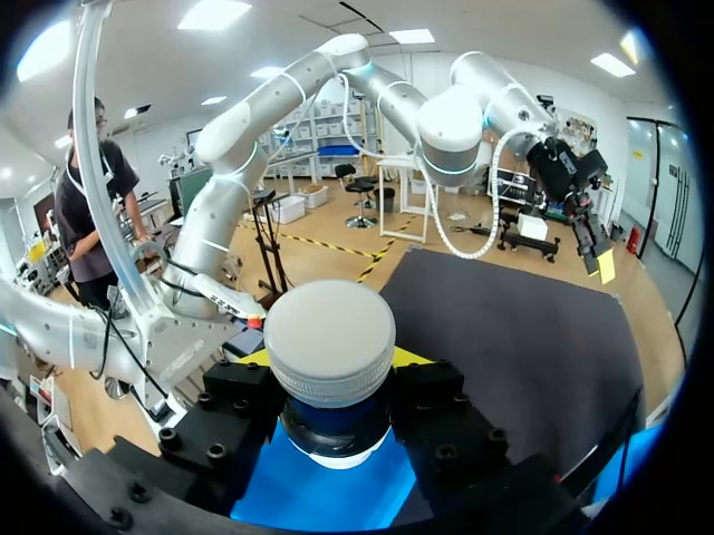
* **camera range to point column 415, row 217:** 2609 millimetres
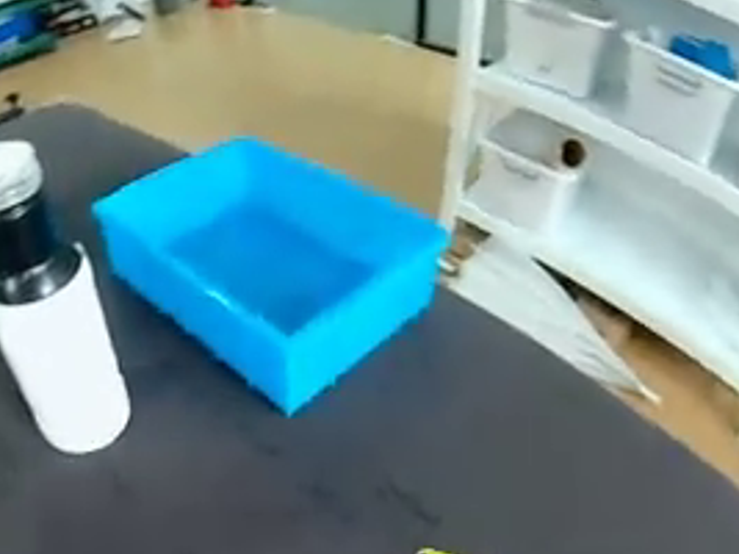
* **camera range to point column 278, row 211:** 537 millimetres
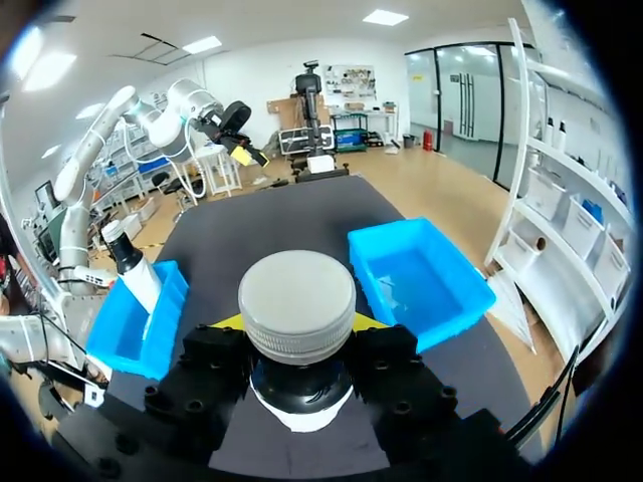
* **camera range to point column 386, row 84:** 3592 millimetres
